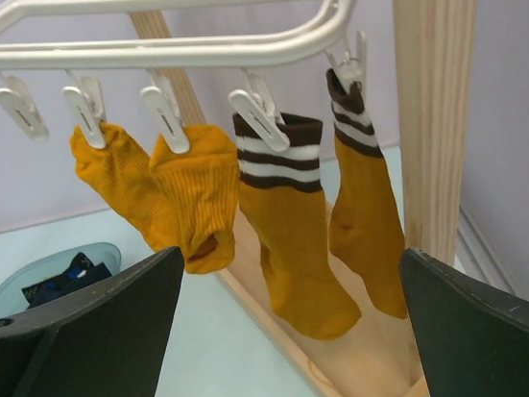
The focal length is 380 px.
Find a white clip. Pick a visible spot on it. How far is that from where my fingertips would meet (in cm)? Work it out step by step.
Where the fingertips would meet: at (290, 253), depth ≈ 14.9 cm
White clip: at (14, 97), depth ≈ 28.1 cm
Forward = object depth - fingertip depth = 28.1 - 14.9 = 13.2 cm
Right of the fingertips ≈ -21.0 cm
Down from the fingertips ≈ -10.2 cm
Distance = sqrt(forward^2 + right^2 + down^2) = sqrt(13.2^2 + (-21.0)^2 + (-10.2)^2) = 26.8 cm
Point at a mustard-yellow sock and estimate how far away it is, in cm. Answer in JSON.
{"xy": [198, 179], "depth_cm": 27.6}
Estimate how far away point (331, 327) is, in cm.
39.9
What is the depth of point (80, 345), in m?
0.079
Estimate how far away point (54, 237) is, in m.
0.898
